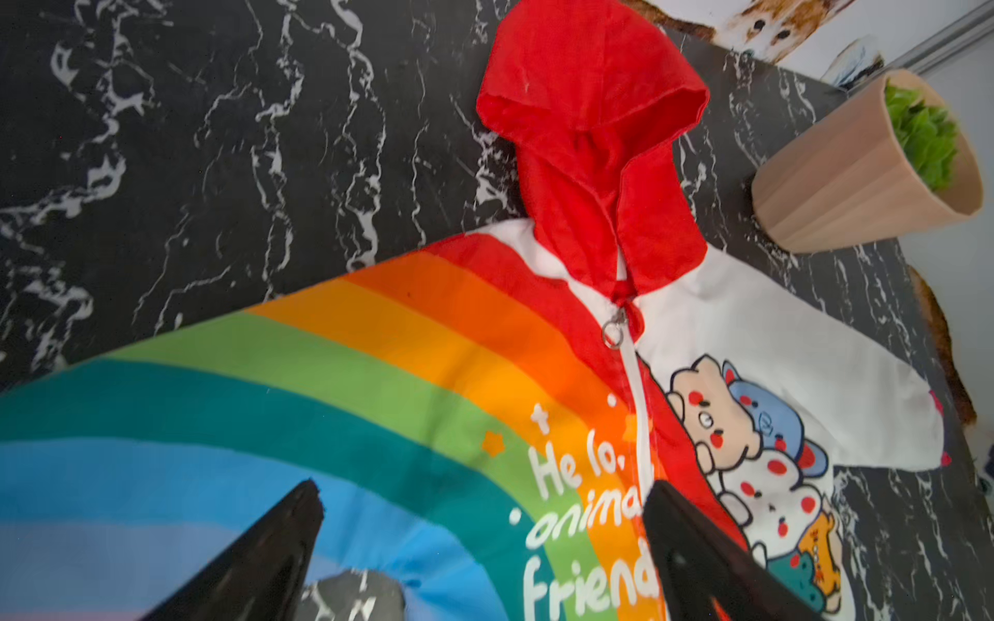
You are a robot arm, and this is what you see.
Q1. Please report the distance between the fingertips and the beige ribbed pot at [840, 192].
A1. 40.9 centimeters

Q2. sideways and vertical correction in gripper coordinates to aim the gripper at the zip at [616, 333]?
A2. right 10.4 centimeters; down 5.9 centimeters

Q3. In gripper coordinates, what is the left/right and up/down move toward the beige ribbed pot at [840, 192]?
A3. right 31.7 centimeters; up 3.1 centimeters

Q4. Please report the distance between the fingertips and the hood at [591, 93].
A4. 31.4 centimeters

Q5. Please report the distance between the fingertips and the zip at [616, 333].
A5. 21.5 centimeters

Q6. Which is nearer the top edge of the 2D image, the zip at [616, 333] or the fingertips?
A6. the zip at [616, 333]

